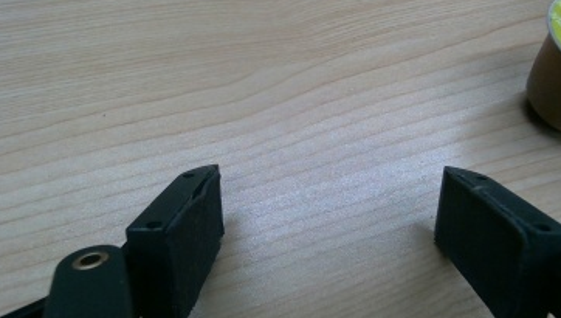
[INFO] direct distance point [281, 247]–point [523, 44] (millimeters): 142
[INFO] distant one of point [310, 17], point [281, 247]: point [310, 17]
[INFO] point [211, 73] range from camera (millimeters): 144
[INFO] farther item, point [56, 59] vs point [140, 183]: point [56, 59]
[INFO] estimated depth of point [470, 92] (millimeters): 134
